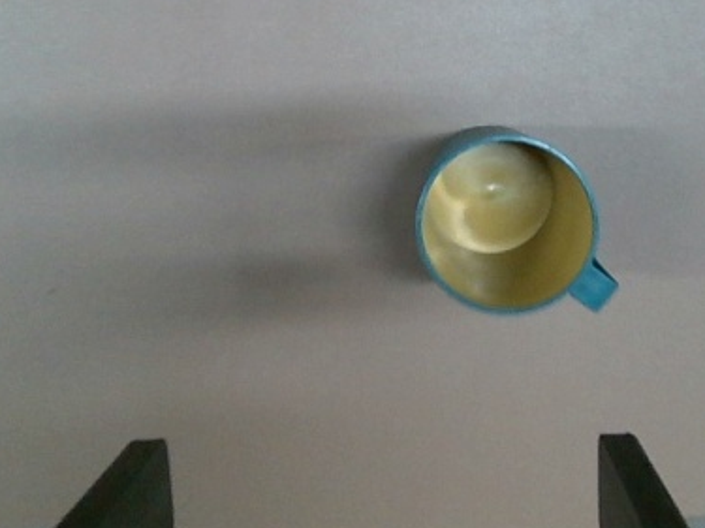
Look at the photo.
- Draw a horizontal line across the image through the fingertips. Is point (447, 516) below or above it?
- Below
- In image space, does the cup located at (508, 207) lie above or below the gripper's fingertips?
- Above
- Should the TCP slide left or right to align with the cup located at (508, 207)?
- Right
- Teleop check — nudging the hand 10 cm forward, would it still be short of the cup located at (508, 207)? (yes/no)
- Yes
